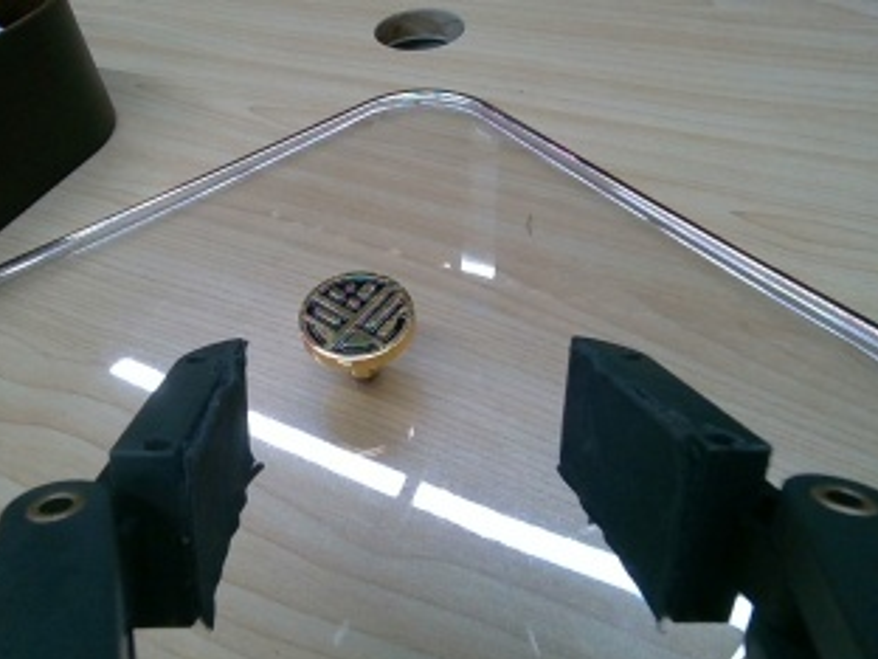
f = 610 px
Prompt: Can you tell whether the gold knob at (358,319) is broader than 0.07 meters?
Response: nope

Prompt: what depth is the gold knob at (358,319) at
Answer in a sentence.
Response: Looking through the camera, the gold knob at (358,319) is about 6.7 inches away.

